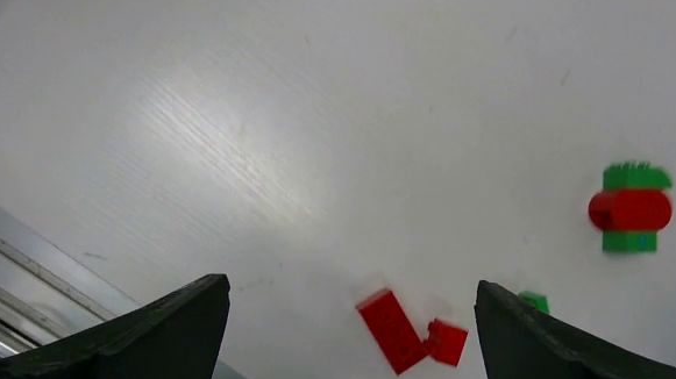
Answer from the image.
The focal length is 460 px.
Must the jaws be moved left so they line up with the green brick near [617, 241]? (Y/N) N
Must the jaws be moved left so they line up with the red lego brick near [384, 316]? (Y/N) N
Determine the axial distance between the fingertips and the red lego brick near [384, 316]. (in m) about 0.103 m
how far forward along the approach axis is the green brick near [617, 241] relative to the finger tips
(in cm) about 17.8 cm
